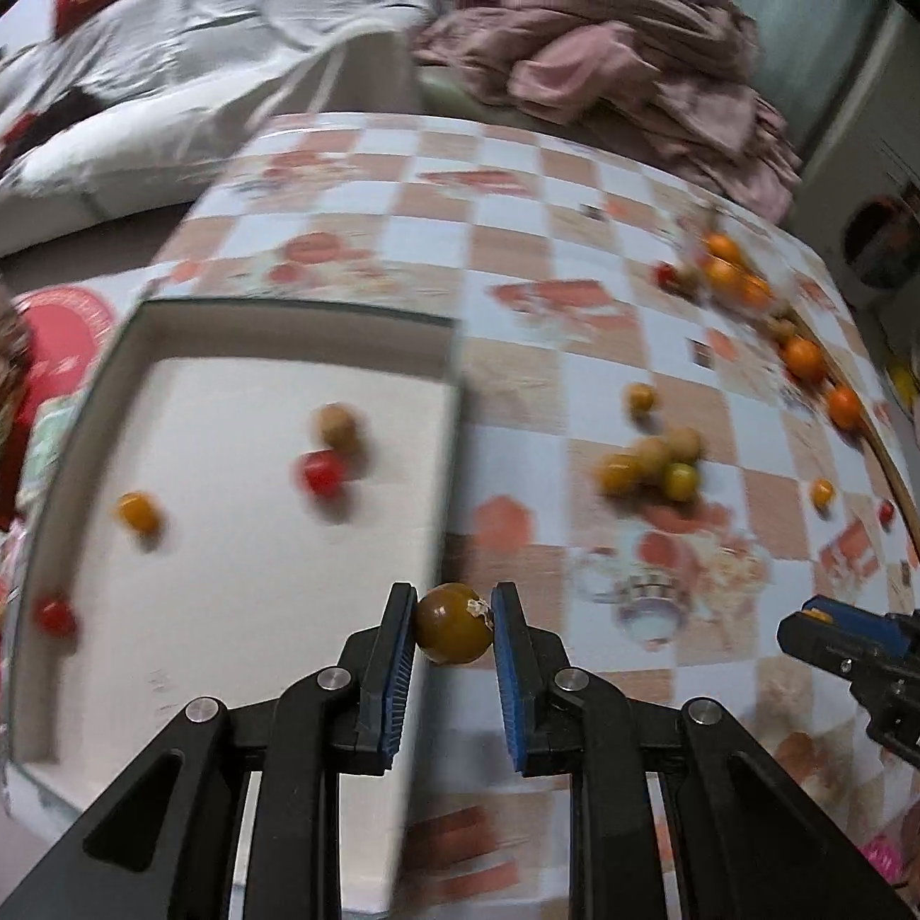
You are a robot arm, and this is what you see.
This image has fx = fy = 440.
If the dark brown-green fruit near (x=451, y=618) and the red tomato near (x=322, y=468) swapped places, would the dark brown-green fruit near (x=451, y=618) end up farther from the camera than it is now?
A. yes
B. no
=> A
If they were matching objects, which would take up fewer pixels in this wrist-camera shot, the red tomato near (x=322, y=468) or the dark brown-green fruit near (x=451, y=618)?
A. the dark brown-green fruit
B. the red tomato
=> B
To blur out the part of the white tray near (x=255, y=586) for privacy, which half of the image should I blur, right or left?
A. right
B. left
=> B
